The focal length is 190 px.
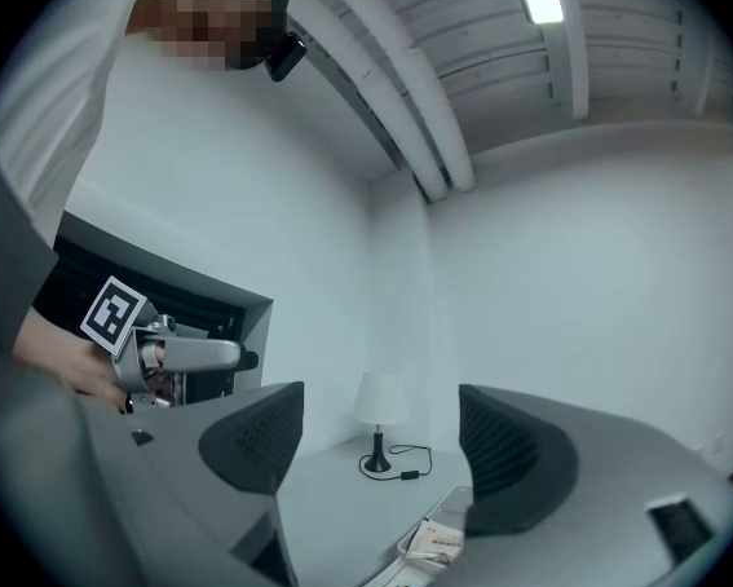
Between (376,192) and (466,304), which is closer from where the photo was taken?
(466,304)

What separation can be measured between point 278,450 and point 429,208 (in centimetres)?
160.0

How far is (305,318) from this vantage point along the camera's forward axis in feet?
2.640

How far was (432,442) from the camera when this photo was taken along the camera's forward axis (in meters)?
0.738

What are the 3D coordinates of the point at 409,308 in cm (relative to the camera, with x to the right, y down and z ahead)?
(22.9, 8.1, 102.8)

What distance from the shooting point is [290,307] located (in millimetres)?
753

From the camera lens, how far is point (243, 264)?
62.5 centimetres

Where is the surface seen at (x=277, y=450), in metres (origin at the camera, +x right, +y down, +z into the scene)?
(-0.037, 0.064, 0.064)

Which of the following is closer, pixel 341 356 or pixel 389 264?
pixel 341 356

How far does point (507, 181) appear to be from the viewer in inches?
41.74

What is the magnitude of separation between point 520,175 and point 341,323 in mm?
1548

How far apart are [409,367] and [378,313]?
360 millimetres

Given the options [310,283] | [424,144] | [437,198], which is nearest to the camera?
[310,283]

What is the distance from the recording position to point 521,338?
2.680 ft

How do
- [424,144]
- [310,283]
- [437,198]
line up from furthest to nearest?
[437,198]
[424,144]
[310,283]

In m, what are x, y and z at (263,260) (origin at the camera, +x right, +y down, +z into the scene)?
(-0.395, -0.124, 0.691)

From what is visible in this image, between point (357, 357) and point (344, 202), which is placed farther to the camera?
point (344, 202)

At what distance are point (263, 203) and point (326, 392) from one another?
0.857 m

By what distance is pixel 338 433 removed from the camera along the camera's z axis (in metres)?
0.798

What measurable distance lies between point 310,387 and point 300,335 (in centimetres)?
22.0

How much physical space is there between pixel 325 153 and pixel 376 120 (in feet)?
2.106

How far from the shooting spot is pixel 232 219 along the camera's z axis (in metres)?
0.609

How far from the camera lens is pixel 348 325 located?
1009mm
